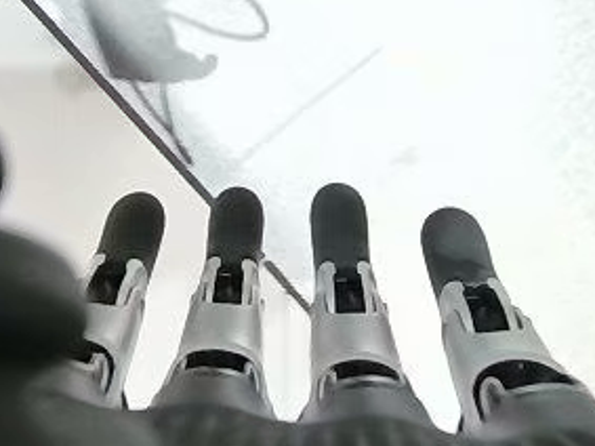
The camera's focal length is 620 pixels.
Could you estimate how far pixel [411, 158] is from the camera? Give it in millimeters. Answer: 576 mm
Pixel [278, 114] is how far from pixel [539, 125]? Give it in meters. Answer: 0.23 m
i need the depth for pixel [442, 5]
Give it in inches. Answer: 21 in
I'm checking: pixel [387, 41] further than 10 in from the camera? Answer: yep
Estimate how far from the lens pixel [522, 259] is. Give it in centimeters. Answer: 61 cm
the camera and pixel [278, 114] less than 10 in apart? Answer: nope
